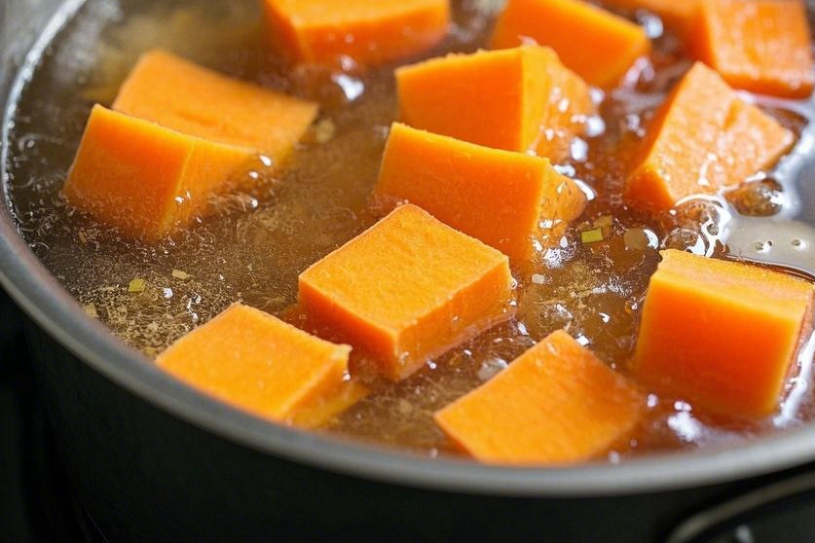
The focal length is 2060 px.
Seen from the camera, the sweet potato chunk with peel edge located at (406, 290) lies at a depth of 40 centimeters.
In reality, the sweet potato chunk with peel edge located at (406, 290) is 3 centimeters wide.
